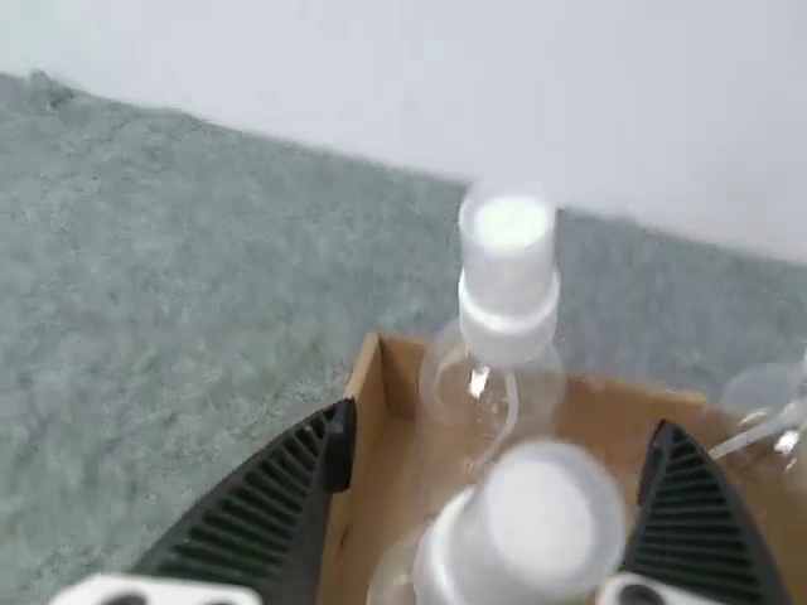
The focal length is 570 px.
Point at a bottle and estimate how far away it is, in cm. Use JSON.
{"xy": [492, 371], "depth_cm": 14.1}
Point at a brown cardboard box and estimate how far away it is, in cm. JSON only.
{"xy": [609, 416], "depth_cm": 21.7}
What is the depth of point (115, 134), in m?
0.36
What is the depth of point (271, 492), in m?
0.09
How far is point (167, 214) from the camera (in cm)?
32.0
